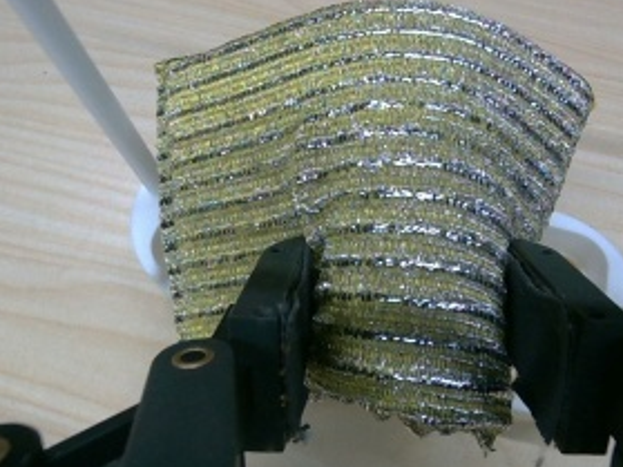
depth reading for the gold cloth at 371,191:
9.2 centimetres
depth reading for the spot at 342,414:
15.8 centimetres
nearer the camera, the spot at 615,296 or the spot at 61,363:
The spot at 615,296
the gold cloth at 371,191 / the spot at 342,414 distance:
9.5 centimetres
